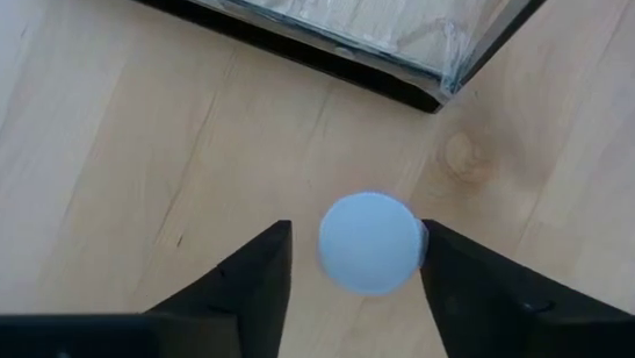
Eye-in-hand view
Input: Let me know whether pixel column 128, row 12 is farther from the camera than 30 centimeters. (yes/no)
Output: No.
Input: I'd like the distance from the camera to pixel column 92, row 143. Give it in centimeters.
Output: 17 centimeters.
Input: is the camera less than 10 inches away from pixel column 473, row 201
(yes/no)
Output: Yes.
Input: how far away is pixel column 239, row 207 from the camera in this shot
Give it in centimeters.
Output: 16 centimeters.
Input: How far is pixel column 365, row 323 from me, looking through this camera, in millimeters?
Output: 156 millimeters.
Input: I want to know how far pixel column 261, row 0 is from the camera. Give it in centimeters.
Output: 16 centimeters.
